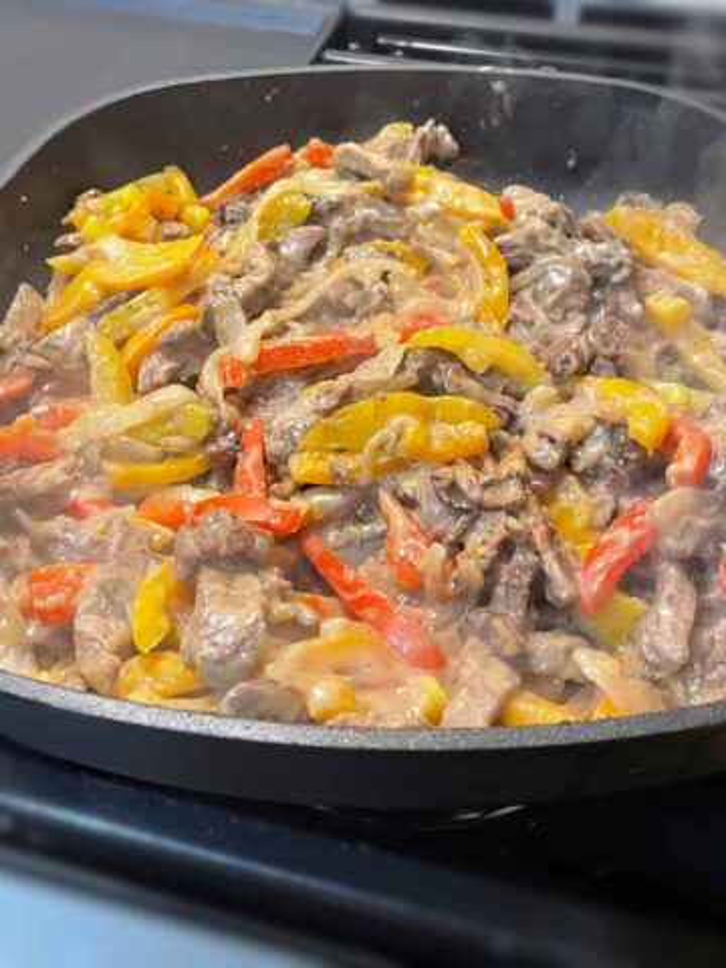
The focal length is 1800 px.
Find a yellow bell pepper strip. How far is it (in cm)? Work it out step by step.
Location: (390, 408)
Opposite edges: (303, 438), (482, 404)
Size in the image = √((482 - 303)² + (438 - 404)²) = 182 px
Physical size ≈ 6.3 cm
Depth = focal length × physical size / size in the image = 1800 × 6.3 / 182 = 62.3 cm
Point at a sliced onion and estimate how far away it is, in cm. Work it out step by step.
Location: (124, 416)
Opposite edges: (61, 438), (192, 392)
Size in the image = √((192 - 61)² + (438 - 392)²) = 139 px
Physical size ≈ 4.9 cm
Depth = focal length × physical size / size in the image = 1800 × 4.9 / 139 = 63.5 cm
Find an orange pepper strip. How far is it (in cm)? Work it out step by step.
Location: (253, 176)
Opposite edges: (204, 204), (291, 152)
Size in the image = √((291 - 204)² + (204 - 152)²) = 101 px
Physical size ≈ 4.3 cm
Depth = focal length × physical size / size in the image = 1800 × 4.3 / 101 = 76.6 cm
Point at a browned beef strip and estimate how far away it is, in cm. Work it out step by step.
Location: (109, 612)
Opposite edges: (91, 686), (132, 525)
Size in the image = √((132 - 91)² + (686 - 525)²) = 166 px
Physical size ≈ 5.3 cm
Depth = focal length × physical size / size in the image = 1800 × 5.3 / 166 = 57.5 cm
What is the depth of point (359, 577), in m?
0.591
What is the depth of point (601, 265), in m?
0.691
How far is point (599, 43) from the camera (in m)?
0.866
